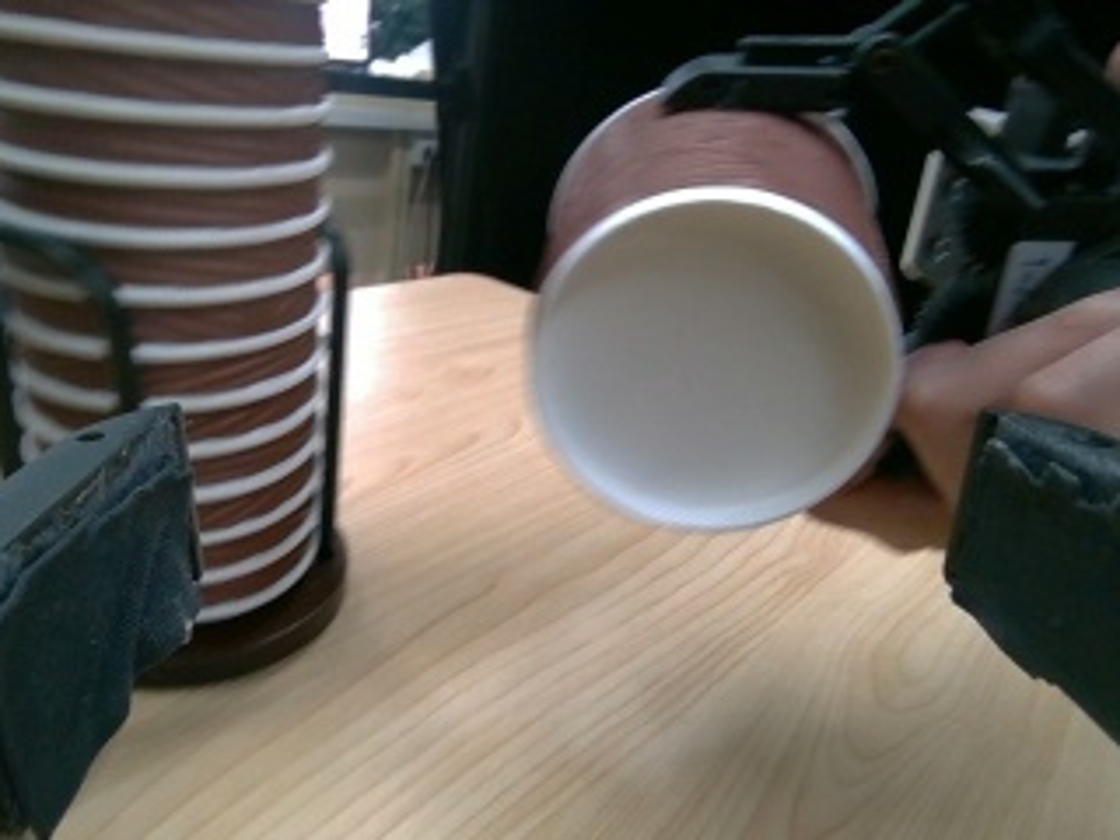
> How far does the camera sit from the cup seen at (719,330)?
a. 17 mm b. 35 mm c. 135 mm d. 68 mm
c. 135 mm
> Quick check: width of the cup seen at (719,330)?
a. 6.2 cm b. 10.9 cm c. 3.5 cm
a. 6.2 cm
